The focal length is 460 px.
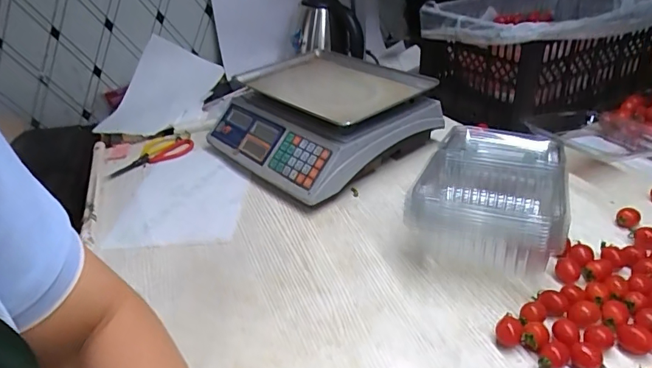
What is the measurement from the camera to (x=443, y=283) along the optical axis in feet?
1.87

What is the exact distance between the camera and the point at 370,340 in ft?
1.64

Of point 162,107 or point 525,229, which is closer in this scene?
point 525,229

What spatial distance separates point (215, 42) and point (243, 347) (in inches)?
42.86

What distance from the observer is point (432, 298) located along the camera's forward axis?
55.3 cm

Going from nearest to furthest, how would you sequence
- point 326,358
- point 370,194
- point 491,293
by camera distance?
point 326,358, point 491,293, point 370,194

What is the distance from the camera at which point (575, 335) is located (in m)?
0.47

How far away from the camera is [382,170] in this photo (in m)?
0.84

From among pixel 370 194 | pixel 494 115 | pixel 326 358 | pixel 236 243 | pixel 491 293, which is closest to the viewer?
pixel 326 358

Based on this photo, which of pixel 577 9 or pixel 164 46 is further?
pixel 164 46

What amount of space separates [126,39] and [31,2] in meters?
0.22

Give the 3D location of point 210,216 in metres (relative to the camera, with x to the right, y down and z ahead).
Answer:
(-0.187, 0.052, 0.742)

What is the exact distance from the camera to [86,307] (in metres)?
0.29

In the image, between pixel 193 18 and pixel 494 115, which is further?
pixel 193 18

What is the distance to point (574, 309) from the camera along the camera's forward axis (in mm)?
490

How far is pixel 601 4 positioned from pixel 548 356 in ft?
2.30

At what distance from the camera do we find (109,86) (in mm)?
1244

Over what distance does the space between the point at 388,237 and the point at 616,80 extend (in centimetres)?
52.7

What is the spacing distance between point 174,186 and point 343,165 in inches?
13.20

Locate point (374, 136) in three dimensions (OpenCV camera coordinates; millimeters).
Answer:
(76, -73, 713)

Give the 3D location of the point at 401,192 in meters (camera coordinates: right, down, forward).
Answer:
(0.127, 0.015, 0.773)

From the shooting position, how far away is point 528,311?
493 millimetres

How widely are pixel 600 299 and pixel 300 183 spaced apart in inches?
17.04
